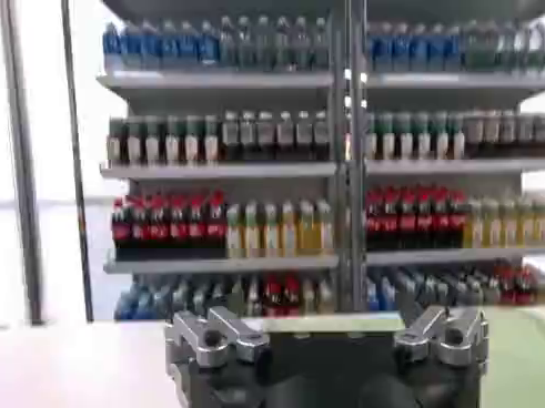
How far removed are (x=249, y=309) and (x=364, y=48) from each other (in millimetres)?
1081

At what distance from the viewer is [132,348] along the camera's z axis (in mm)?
614

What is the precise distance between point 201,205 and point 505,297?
4.214 ft

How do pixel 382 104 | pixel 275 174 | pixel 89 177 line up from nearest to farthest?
1. pixel 275 174
2. pixel 382 104
3. pixel 89 177

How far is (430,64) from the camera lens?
145.7 centimetres

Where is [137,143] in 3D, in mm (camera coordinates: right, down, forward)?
(-507, -228, 1422)

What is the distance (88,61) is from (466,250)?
198.0cm

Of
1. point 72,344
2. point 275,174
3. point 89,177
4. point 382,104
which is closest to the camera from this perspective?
point 72,344

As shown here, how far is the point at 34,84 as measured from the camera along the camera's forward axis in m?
1.99

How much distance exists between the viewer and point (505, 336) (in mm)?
595

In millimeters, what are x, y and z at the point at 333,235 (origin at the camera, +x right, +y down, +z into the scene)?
(242, 124, 1427)

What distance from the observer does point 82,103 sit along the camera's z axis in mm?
1908

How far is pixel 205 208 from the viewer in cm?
143.2

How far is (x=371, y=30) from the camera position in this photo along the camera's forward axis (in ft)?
4.87

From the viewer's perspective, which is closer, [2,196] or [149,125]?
[149,125]

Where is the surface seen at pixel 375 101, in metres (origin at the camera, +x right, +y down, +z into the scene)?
(0.459, -0.455, 1.600)

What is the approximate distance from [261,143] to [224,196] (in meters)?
0.36

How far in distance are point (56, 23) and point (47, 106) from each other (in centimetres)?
41.8

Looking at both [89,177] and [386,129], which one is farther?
[89,177]

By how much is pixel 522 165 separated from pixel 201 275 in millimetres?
1424

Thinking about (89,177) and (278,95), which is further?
(89,177)

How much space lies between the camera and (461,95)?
1.58 metres

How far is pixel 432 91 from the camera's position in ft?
5.12
